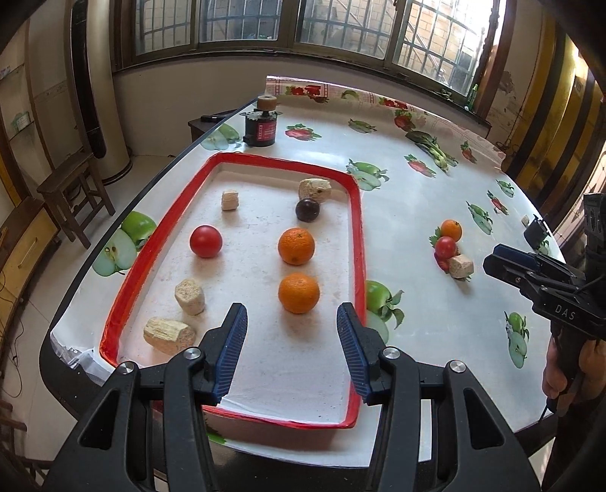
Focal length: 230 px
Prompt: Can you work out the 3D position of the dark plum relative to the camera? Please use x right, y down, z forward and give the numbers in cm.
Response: [1.8, -4.3, 26.4]

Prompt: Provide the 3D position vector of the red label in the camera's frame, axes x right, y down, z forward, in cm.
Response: [-5.3, -20.6, 36.5]

